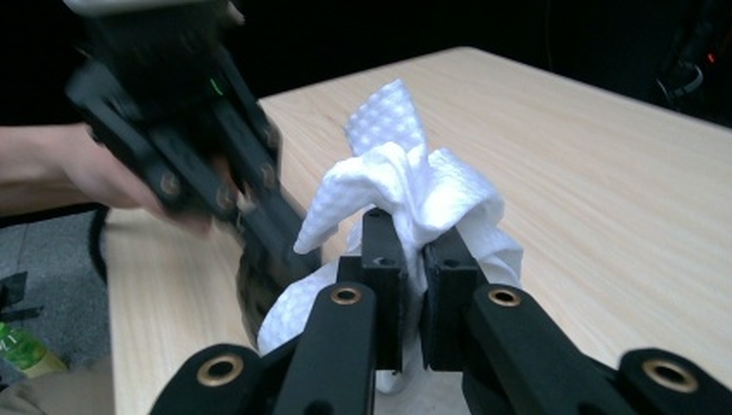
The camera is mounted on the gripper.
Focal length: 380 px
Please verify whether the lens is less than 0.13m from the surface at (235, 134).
No.
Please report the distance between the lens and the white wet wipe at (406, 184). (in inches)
The depth is 3.6in.
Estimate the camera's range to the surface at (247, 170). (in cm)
The camera is 17.8cm from the surface at (247, 170).
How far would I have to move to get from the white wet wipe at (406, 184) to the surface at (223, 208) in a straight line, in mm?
Around 99mm, point to point.
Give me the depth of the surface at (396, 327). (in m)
I'd estimate 0.075m.
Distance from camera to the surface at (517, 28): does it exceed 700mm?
Yes.
